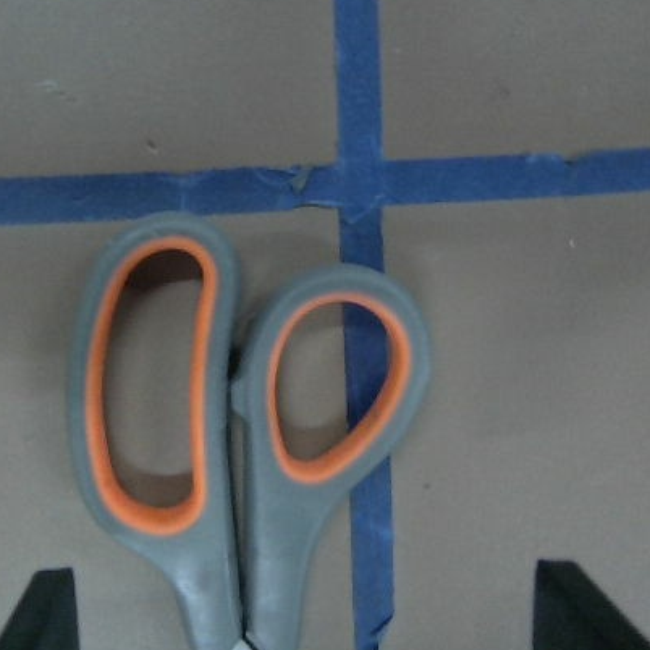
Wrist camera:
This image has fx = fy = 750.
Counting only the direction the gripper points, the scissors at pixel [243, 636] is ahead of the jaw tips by 1.0 centimetres.
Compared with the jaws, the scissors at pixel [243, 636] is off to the left.
